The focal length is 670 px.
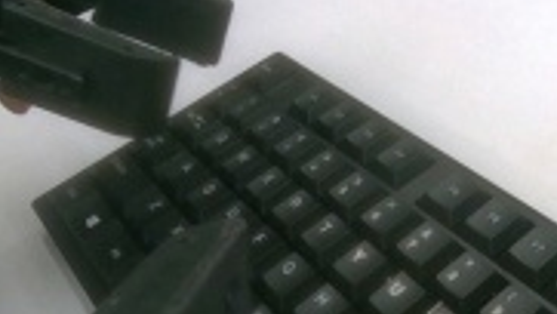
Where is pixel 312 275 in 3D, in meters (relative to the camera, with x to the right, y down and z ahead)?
(0.011, 0.038, 0.213)

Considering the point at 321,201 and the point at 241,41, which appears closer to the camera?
the point at 321,201

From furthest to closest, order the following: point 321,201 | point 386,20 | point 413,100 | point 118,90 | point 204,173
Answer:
point 386,20
point 413,100
point 204,173
point 321,201
point 118,90

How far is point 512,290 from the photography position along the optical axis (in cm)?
18.4

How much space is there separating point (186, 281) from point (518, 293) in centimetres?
13.1

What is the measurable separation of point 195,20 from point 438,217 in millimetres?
101

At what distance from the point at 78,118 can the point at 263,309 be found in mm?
77

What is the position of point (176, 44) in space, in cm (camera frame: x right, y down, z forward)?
(-3.2, -3.6, 23.2)

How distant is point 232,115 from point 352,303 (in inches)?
4.52

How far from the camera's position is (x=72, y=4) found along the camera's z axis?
0.766ft

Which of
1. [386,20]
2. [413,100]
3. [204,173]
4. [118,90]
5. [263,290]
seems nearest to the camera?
[118,90]

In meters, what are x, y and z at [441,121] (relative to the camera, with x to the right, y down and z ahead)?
(0.071, -0.016, 0.286)

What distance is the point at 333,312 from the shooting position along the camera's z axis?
7.84 inches

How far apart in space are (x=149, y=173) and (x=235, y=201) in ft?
0.16

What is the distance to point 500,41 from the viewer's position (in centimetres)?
31.9

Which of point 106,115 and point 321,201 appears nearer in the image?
point 106,115

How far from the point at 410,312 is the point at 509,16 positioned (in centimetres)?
20.0

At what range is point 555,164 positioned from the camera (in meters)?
0.25

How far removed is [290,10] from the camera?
395 millimetres

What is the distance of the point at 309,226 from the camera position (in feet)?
0.77

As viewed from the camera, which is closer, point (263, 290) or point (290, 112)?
point (263, 290)

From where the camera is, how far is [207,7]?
0.736 ft

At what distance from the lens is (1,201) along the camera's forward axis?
329 millimetres
